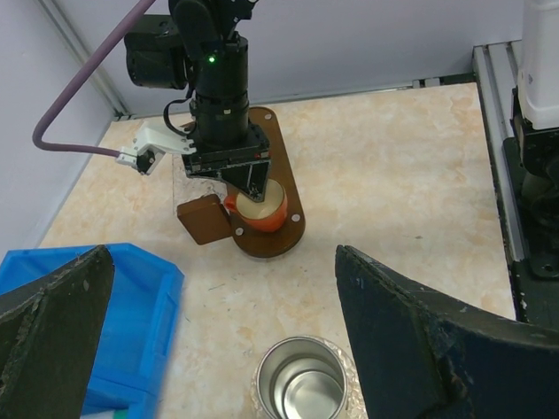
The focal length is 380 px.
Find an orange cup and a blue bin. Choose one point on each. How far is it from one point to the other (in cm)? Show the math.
Orange cup: at (262, 214), depth ~ 45.7 cm
Blue bin: at (124, 385), depth ~ 39.2 cm
Offset across the image ~ 22.9 cm
Depth offset = 45.7 - 39.2 = 6.5 cm
Straight-line distance = sqrt(offset across the image**2 + depth offset**2) = sqrt(22.9**2 + 6.5**2) = 23.8 cm
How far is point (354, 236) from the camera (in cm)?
49.1
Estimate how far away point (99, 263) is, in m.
0.134
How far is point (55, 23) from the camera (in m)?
0.757
